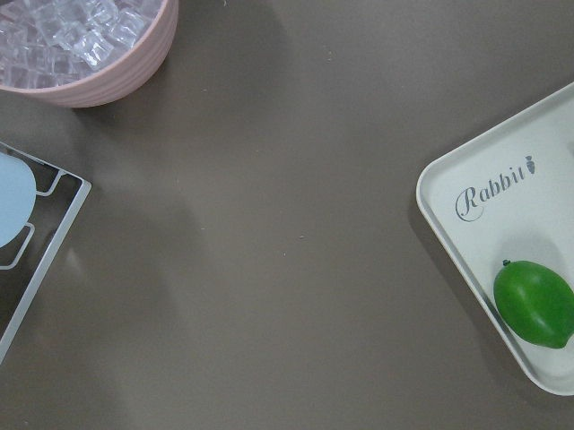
distance camera to the point at x=443, y=380 (m) = 0.348
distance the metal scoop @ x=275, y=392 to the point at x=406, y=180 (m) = No metal scoop in this image.
the point at x=282, y=196 to the pink ice bowl @ x=82, y=46 dist (m) = 0.212
